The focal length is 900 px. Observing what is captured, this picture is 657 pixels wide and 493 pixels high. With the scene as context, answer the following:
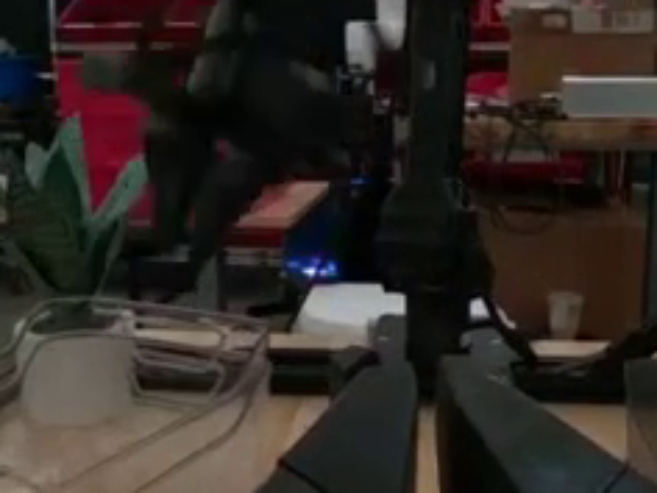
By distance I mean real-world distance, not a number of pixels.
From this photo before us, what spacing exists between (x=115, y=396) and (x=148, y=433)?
2.10 inches

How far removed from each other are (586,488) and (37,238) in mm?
657

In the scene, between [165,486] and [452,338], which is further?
[452,338]

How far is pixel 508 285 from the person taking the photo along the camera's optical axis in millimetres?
2392

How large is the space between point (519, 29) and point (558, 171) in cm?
41.8

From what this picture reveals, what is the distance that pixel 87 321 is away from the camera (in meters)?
0.715

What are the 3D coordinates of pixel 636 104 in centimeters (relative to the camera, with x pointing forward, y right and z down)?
(216.3, 74.6, -34.4)

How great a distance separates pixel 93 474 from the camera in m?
0.609

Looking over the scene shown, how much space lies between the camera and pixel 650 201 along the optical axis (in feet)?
7.578

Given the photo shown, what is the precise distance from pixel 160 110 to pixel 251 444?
0.914ft

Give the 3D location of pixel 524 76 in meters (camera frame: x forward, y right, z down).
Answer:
(2.457, 0.538, -0.465)

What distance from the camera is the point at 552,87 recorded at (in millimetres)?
2434

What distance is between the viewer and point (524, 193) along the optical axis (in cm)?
257.7

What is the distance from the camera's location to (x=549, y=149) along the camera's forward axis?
7.262 feet

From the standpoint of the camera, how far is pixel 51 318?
2.333 feet

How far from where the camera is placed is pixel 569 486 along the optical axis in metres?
0.072

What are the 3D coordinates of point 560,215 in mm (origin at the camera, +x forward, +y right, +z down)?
(2368, 615, -81)

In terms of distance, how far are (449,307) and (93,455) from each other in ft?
0.989

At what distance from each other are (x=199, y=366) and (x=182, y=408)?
7.2 cm
